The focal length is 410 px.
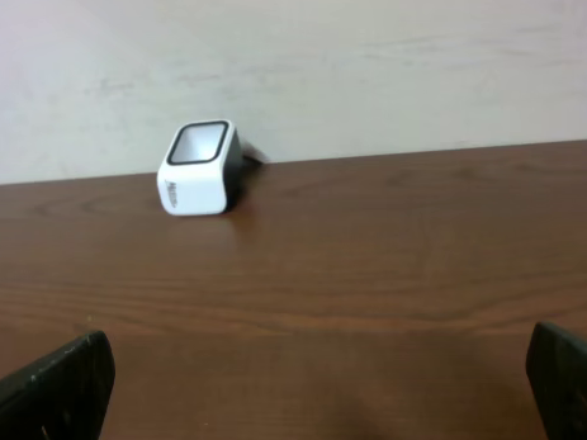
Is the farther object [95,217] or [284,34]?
[95,217]

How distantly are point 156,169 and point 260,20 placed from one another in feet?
0.972

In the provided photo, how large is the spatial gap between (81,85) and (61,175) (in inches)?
7.03

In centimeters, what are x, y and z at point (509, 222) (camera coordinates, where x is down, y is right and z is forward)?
(0.3, 22.1, 40.9)

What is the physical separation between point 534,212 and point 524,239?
52 millimetres

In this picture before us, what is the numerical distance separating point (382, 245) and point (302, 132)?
0.262 m

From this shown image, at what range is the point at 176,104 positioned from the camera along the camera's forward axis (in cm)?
62.5

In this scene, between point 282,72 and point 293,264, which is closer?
point 293,264

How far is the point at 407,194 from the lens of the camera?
492 millimetres

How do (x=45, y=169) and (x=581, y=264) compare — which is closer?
(x=581, y=264)

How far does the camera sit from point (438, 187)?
498mm

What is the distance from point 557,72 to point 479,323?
387 millimetres

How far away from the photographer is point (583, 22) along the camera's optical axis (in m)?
0.471

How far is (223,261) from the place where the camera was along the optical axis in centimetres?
43.9

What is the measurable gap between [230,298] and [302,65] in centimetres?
34.2

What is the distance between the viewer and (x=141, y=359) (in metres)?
0.339

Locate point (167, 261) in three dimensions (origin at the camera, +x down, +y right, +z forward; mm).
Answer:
(46, -137, 458)

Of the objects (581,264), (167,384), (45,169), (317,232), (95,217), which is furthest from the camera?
(45,169)

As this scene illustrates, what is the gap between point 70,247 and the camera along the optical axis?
20.47 inches

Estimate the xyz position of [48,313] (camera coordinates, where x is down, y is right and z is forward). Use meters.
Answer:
(0.092, -0.239, 0.413)

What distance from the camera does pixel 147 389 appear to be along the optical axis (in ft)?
1.022

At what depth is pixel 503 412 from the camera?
0.805 feet

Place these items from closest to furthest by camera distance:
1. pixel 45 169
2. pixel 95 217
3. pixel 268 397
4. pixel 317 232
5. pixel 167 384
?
pixel 268 397 < pixel 167 384 < pixel 317 232 < pixel 95 217 < pixel 45 169
